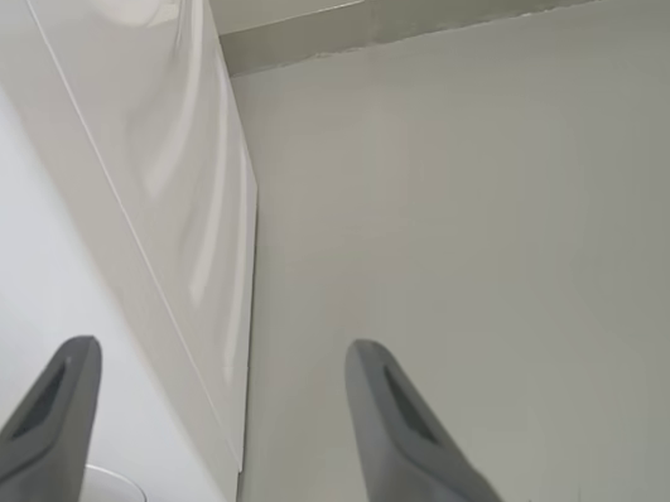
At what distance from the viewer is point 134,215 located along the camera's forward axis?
301 mm

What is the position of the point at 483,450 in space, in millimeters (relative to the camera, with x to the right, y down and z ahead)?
(101, 138, 452)

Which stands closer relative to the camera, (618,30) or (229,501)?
(229,501)

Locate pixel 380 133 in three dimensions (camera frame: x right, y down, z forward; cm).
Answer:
(5.3, -14.0, 76.3)

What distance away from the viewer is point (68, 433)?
7.4cm

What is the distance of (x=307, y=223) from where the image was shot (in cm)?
66.3

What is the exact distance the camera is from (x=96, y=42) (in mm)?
281

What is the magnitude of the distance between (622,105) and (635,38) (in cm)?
15.3

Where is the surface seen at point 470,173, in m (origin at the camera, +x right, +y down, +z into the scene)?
(0.138, -0.081, 0.689)

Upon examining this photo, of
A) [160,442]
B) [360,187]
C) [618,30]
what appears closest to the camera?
[160,442]

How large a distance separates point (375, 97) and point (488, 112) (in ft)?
0.47

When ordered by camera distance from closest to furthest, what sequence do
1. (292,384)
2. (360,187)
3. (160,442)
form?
(160,442)
(292,384)
(360,187)

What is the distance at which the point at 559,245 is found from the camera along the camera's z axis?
59.3cm

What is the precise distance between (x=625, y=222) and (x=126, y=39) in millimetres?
465

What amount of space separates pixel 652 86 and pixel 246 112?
47.5 centimetres

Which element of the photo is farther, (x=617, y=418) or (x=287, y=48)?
(x=287, y=48)

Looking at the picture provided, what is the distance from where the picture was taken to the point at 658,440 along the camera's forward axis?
0.44m

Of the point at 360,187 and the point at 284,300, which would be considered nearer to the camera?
the point at 284,300

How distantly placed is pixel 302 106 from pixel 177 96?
1.452ft

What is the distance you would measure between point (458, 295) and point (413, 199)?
5.60 inches

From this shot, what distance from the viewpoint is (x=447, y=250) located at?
0.61 metres

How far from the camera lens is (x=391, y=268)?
60.1cm

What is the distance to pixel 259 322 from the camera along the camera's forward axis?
56.8 centimetres
